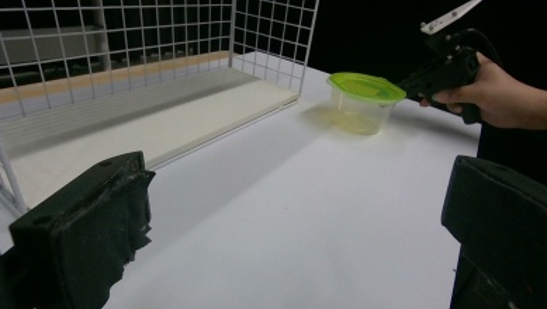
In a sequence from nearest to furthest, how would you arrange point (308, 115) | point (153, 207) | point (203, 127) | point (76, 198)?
point (76, 198), point (153, 207), point (203, 127), point (308, 115)

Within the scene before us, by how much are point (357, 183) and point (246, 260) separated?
163 millimetres

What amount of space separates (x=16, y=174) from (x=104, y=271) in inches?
9.83

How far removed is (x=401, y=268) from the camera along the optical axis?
242 mm

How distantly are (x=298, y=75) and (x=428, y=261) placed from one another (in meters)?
0.46

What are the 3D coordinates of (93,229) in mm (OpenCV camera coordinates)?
(-37, 16, 62)

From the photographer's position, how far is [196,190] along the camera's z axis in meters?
0.28

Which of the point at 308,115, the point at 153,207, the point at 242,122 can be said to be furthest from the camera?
the point at 308,115

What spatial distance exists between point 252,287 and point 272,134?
0.744ft

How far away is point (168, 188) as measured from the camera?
0.922 ft

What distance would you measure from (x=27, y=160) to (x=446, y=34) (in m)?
0.50

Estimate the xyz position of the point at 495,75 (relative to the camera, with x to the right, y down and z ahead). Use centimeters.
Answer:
(30.0, -10.8, 41.6)

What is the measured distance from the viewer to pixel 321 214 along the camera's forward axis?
28.3 centimetres

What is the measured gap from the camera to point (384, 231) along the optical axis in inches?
10.88

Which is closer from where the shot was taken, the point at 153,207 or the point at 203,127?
the point at 153,207

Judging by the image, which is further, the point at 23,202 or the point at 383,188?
the point at 383,188

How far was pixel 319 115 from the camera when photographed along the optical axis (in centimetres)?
47.5

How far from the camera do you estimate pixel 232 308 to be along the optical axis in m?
0.19

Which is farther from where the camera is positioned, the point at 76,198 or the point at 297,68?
the point at 297,68

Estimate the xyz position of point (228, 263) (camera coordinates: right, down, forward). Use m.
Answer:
(-0.033, 0.080, 0.222)

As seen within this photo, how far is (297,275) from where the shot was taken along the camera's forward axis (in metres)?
0.22

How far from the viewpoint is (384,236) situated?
27.0 centimetres

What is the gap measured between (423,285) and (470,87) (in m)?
0.32
